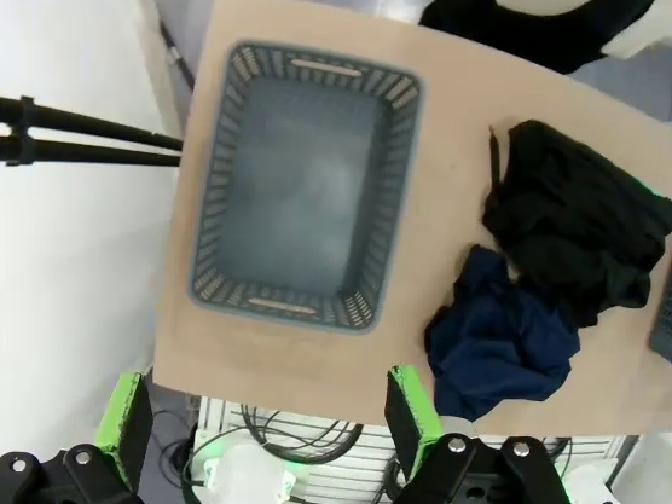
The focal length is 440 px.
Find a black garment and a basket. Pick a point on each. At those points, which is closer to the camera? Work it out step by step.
Black garment: pixel (581, 230), depth ≈ 48.9 cm
Basket: pixel (316, 132), depth ≈ 57.2 cm
Compare the depths: 48.9 < 57.2
Closer to the camera: black garment
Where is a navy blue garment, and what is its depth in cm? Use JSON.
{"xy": [499, 345], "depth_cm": 55.1}
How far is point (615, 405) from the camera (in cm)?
65.0
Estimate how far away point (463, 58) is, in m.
0.549
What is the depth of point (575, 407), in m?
0.649
